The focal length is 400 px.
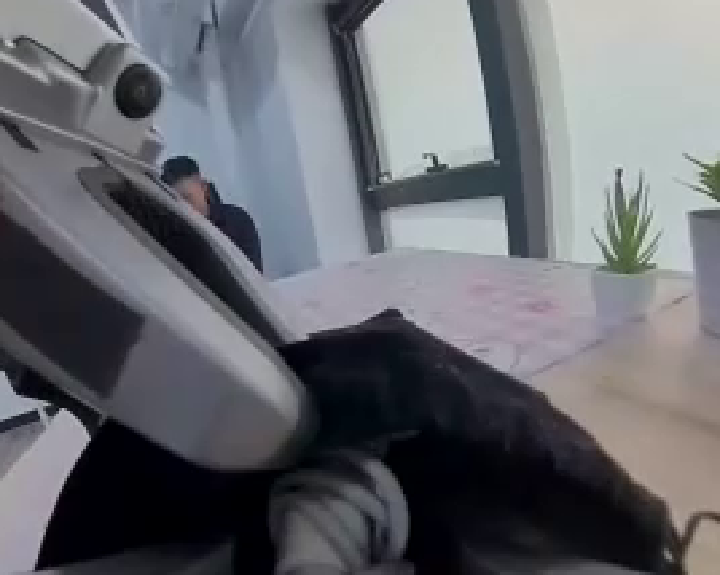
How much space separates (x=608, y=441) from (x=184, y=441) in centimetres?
22.0

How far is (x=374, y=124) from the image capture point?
178.4cm

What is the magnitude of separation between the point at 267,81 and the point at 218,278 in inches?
82.65

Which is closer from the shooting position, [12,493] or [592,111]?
[12,493]

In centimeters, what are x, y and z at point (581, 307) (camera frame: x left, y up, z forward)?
(-23.8, -1.8, 40.7)

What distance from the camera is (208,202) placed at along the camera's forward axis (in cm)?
177.8

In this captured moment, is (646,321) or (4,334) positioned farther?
(646,321)

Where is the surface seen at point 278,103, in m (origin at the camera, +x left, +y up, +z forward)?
(0.378, 0.872, 1.835)

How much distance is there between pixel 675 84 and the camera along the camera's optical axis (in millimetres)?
705

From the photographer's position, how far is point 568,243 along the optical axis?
42.36 inches

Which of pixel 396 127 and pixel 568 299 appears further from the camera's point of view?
pixel 396 127

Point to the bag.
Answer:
(511, 423)

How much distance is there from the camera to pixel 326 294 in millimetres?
689

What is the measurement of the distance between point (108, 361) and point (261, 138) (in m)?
2.349

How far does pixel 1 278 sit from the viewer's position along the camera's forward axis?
0.209 feet

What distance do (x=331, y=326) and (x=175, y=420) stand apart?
0.440 metres

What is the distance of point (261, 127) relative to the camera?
217.7cm

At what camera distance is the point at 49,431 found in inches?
13.78
